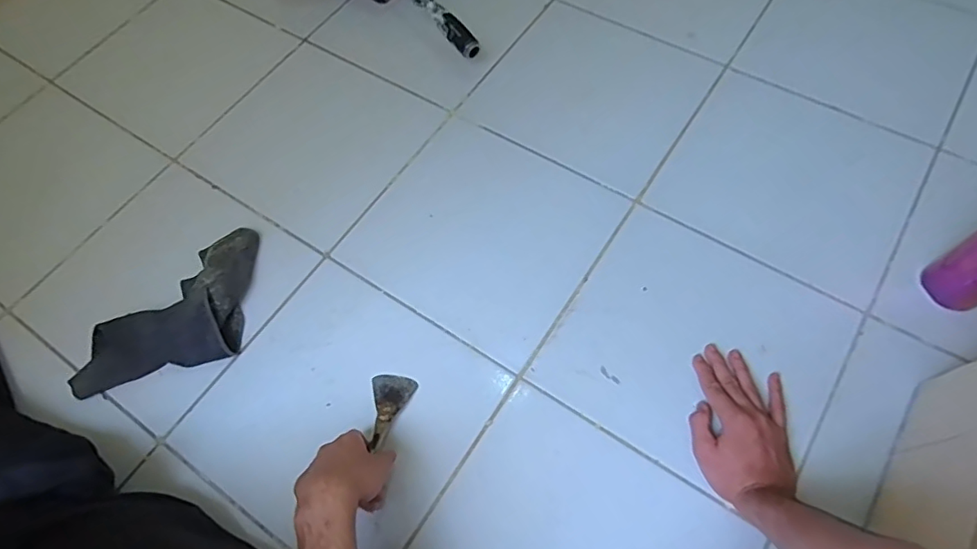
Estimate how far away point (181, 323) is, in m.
0.681
